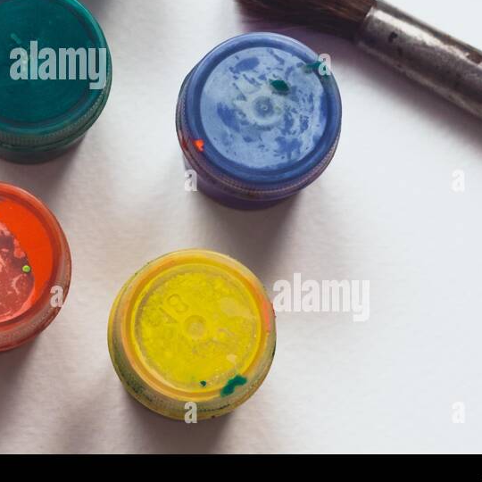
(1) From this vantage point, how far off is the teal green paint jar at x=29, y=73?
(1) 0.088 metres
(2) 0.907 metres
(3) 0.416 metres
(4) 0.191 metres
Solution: (3) 0.416 metres
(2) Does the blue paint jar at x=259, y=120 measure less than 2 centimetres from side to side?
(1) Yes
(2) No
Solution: (2) No
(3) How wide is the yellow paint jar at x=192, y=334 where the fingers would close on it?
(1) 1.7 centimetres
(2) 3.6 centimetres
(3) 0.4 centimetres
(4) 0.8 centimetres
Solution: (2) 3.6 centimetres
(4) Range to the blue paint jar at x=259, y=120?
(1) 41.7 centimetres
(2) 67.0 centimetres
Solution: (1) 41.7 centimetres
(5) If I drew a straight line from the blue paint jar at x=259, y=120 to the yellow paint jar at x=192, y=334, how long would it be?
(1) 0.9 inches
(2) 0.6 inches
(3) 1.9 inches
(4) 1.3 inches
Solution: (3) 1.9 inches
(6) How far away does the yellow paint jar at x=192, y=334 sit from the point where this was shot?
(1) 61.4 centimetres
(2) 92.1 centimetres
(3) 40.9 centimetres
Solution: (3) 40.9 centimetres
